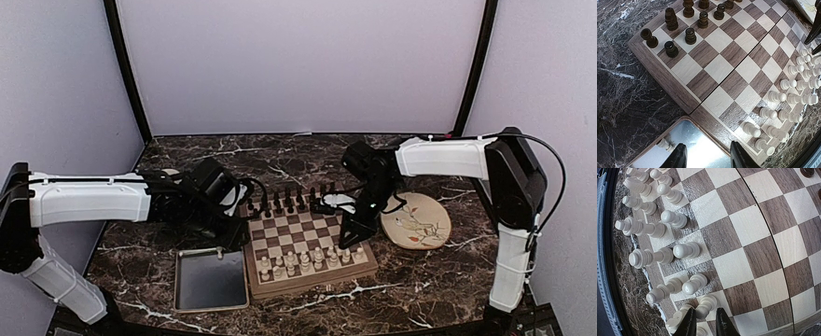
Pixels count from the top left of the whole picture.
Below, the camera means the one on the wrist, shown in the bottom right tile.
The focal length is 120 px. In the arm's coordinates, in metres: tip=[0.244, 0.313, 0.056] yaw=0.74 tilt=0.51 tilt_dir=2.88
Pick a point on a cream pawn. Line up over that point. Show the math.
Cream pawn: at (707, 302)
Spot straight below the gripper: (706, 313)
Gap right in the image ≈ -0.001 m
Gap up in the image ≈ 0.006 m
Image right, in the arm's axes = (cos(yaw), sin(yaw)) = (cos(0.74), sin(0.74)) = (0.738, 0.674)
Image up, in the arm's axes = (-sin(yaw), cos(yaw)) = (-0.674, 0.738)
Move = gap right × image right + gap up × image up = -0.001 × (0.738, 0.674) + 0.006 × (-0.674, 0.738) = (-0.005, 0.004) m
Goal = tip + move = (0.244, 0.313) + (-0.005, 0.004) = (0.239, 0.317) m
Length of the move = √((-0.005)² + 0.004²) = 0.006 m
Lined up already (within 0.02 m)? 0.006 < 0.02, so yes
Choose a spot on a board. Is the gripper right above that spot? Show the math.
Board: at (754, 238)
Spot straight below the gripper: (706, 313)
Gap right in the image ≈ 0.038 m
Gap up in the image ≈ 0.064 m
Image right, in the arm's axes = (cos(yaw), sin(yaw)) = (cos(0.74), sin(0.74)) = (0.738, 0.674)
Image up, in the arm's axes = (-sin(yaw), cos(yaw)) = (-0.674, 0.738)
Move = gap right × image right + gap up × image up = 0.038 × (0.738, 0.674) + 0.064 × (-0.674, 0.738) = (-0.015, 0.073) m
Goal = tip + move = (0.244, 0.313) + (-0.015, 0.073) = (0.229, 0.386) m
Length of the move = √((-0.015)² + 0.073²) = 0.075 m
Lined up (within 0.02 m)? 0.075 ≥ 0.02, so no
